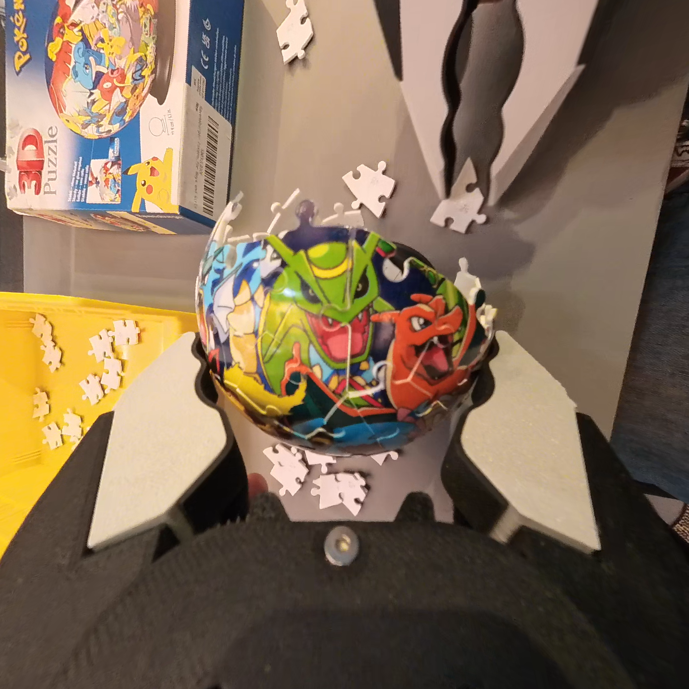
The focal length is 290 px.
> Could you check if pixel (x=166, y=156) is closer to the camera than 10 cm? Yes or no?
no
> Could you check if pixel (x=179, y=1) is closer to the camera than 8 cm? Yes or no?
no
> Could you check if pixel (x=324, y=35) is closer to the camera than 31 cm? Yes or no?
yes
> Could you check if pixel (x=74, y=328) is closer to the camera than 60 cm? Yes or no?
yes
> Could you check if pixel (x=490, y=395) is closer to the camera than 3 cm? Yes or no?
no
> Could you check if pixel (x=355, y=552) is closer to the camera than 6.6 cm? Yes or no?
yes
